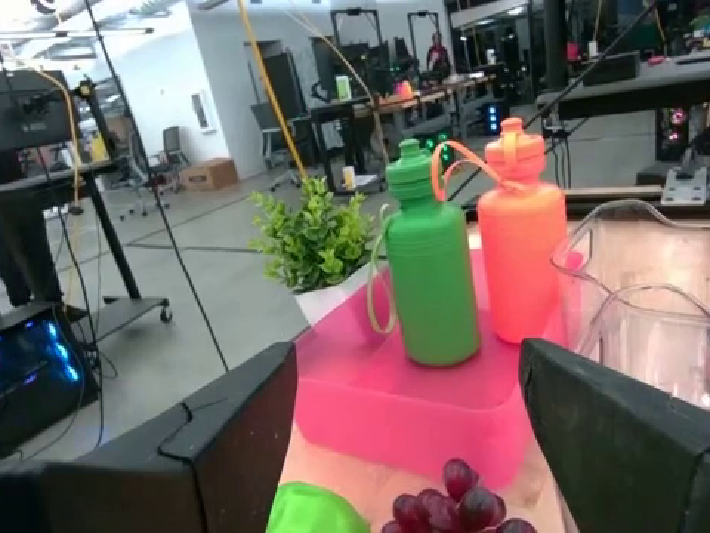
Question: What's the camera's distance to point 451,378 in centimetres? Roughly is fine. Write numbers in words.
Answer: Forty-one centimetres

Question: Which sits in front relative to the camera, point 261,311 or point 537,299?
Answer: Point 537,299

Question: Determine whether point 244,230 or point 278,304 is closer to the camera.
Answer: Point 278,304

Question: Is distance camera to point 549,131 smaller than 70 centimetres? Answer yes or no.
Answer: No

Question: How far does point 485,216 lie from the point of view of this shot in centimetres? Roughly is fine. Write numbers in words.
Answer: Forty centimetres

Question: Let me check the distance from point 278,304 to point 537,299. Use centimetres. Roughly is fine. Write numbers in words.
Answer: Two hundred twenty-six centimetres

